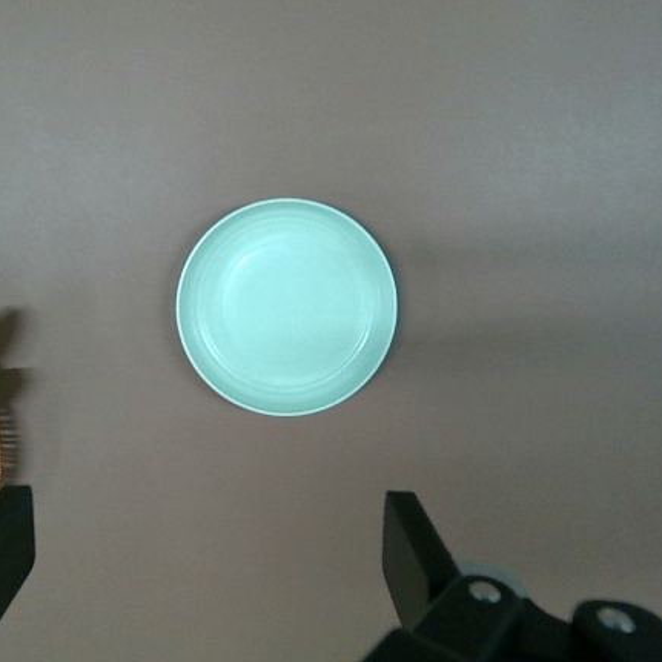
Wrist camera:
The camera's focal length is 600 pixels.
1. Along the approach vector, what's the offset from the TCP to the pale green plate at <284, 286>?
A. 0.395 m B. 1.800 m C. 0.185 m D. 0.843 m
A
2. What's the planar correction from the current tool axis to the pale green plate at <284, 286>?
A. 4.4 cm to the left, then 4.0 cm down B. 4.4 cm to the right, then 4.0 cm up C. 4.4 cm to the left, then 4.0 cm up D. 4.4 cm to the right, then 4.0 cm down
B
